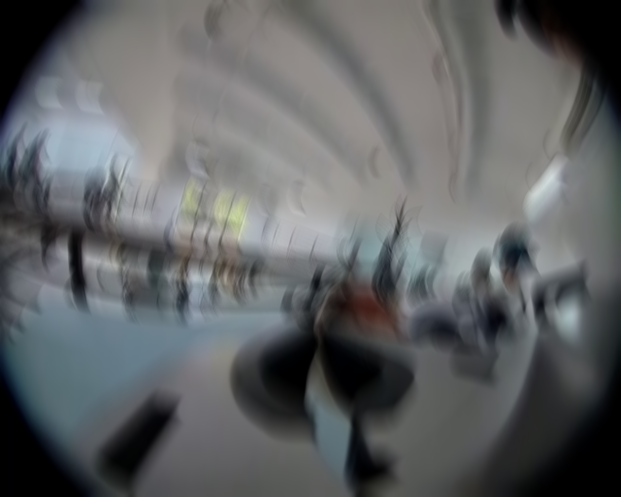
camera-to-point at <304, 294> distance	1.03 m.
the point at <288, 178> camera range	5.20 m.
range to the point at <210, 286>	5.03 m.
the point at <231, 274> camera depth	6.50 m.
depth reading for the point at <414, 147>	2.13 m.
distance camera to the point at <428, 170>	2.56 m.
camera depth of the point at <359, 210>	4.17 m.
